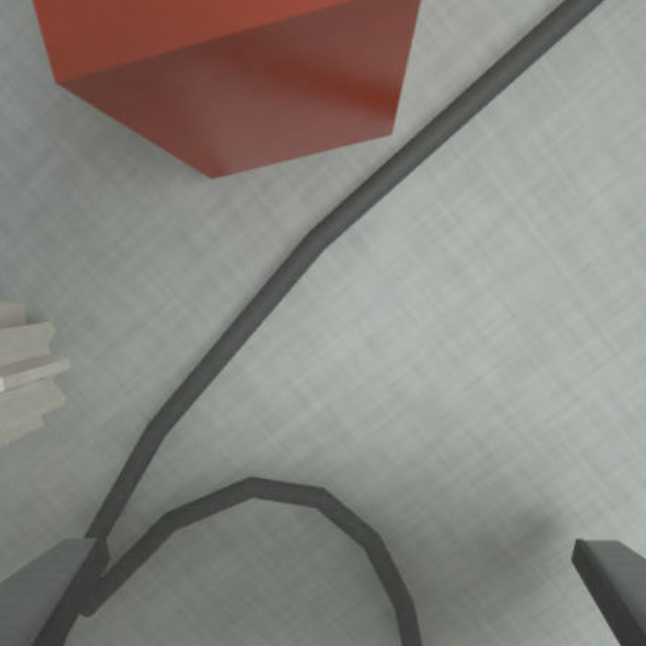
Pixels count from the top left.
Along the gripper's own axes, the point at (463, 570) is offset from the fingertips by 0.032 metres right, 0.018 metres down and 0.012 metres forward.
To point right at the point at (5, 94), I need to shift 0.076 metres left and 0.091 metres up.
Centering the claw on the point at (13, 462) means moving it 0.084 metres left and 0.005 metres up.
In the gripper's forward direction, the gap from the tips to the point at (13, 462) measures 0.023 metres.
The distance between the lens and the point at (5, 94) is 0.111 metres.
